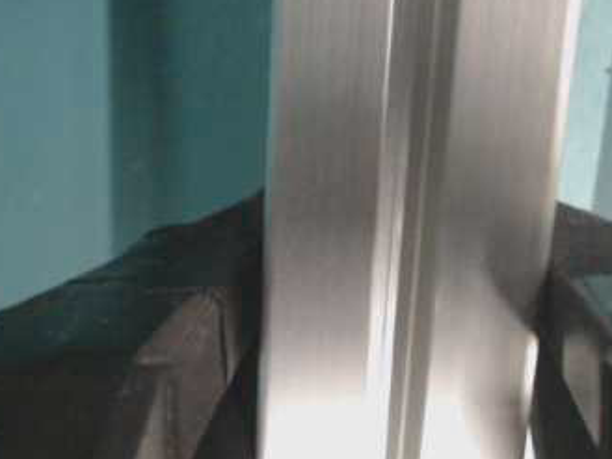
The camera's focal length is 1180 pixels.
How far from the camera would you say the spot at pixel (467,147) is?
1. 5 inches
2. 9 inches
1
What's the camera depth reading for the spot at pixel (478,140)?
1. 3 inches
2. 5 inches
2
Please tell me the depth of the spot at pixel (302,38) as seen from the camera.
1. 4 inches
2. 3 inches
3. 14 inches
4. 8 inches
1
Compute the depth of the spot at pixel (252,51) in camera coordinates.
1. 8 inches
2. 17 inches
1
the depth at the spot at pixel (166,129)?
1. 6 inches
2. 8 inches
2
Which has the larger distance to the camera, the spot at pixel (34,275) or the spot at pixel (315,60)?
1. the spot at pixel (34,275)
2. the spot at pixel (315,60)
1
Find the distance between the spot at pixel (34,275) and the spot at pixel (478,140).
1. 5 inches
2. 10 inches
1
